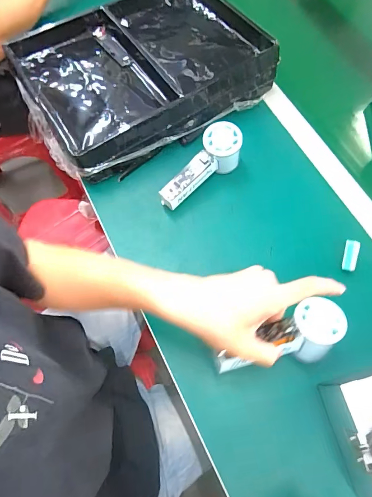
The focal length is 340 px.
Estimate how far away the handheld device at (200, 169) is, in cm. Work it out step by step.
Edge pixels: (236, 125), (171, 210)
Actual span ≈ 16.3 cm
Apparent span = sqrt((236 - 171)^2 + (210 - 125)^2) = 107 px
Distance = focal length * actual span / apparent span = 340 * 16.3 / 107 = 51.8 cm
